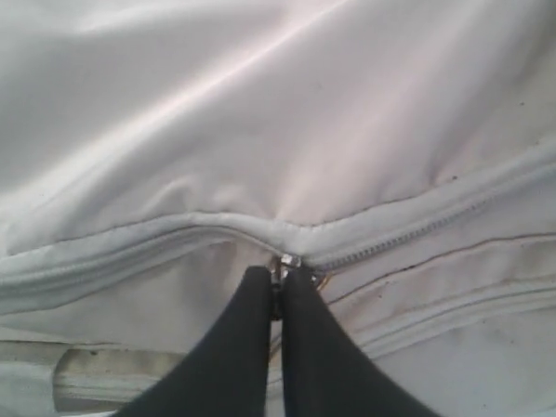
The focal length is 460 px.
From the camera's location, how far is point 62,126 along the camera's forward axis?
0.586 ft

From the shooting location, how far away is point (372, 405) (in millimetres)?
66

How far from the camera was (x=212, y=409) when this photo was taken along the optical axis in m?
0.063

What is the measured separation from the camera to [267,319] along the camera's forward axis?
0.094m

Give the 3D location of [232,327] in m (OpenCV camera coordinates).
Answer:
(-0.009, 0.022, 0.088)

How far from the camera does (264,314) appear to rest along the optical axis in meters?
0.094

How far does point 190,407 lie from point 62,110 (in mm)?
150

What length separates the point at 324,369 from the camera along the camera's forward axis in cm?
7.6

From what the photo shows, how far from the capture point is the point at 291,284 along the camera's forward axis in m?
0.107

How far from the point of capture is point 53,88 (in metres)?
0.178

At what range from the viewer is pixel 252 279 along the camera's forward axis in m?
0.110

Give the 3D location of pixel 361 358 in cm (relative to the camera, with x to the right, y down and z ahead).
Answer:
(1.4, 2.6, 8.0)

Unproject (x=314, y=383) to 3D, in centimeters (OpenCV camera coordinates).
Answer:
(0.6, 2.6, 7.1)
